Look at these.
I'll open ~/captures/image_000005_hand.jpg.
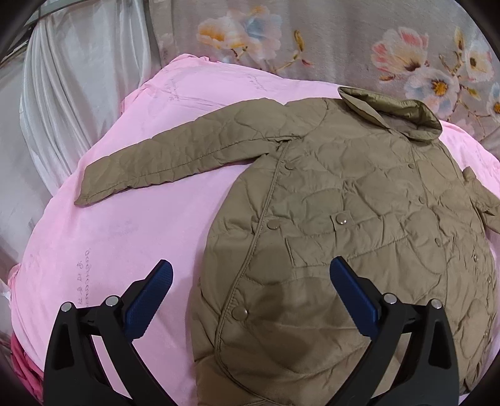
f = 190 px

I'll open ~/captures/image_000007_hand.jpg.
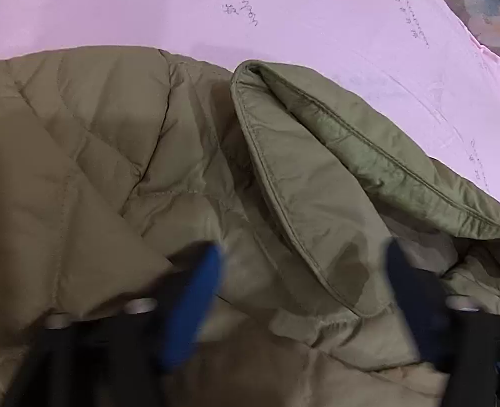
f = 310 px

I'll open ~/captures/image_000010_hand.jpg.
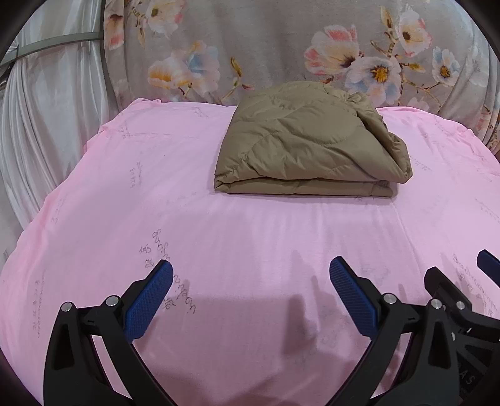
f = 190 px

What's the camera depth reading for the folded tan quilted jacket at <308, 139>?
19.8 cm

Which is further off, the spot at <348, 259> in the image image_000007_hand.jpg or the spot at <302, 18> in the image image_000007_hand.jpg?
the spot at <302, 18> in the image image_000007_hand.jpg

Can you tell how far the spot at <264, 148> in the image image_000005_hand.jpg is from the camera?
27.7 cm

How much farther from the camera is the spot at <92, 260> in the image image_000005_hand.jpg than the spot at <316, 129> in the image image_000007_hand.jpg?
7.0 cm

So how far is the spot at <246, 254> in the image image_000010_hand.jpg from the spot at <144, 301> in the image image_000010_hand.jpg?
11.1 cm

